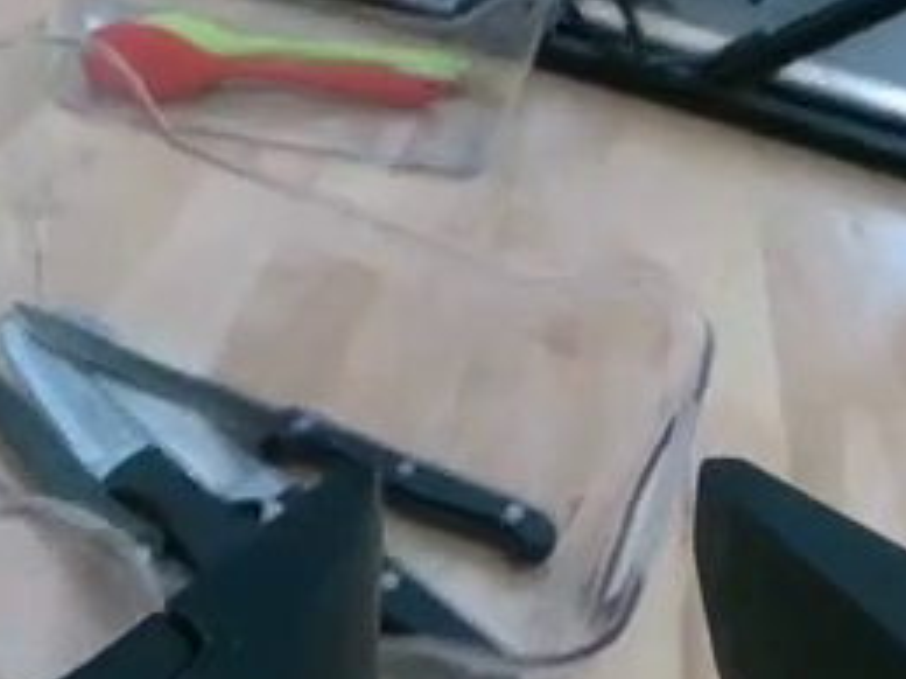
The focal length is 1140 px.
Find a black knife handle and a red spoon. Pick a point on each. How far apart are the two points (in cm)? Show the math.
Black knife handle: at (435, 498), depth ~ 37.0 cm
Red spoon: at (180, 68), depth ~ 59.0 cm
Offset across the image ~ 22.7 cm
Depth offset = 59.0 - 37.0 = 22.0 cm
Straight-line distance = sqrt(offset across the image**2 + depth offset**2) = sqrt(22.7**2 + 22.0**2) = 31.6 cm
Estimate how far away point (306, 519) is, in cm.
9.1
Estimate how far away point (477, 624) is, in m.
0.33
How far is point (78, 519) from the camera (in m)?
0.34
